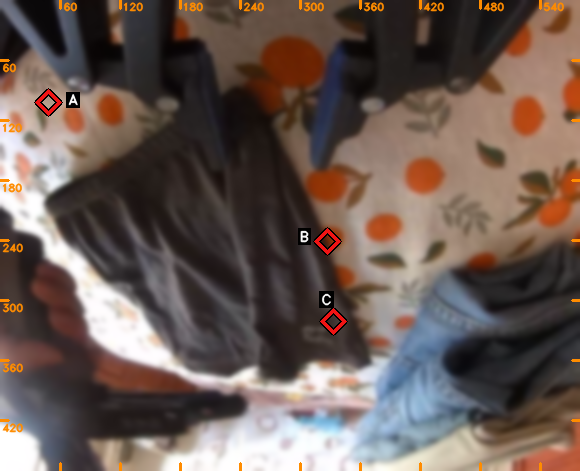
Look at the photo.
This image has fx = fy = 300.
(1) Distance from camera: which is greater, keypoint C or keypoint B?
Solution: Keypoint C.
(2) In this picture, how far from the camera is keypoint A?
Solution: About 0.13 metres.
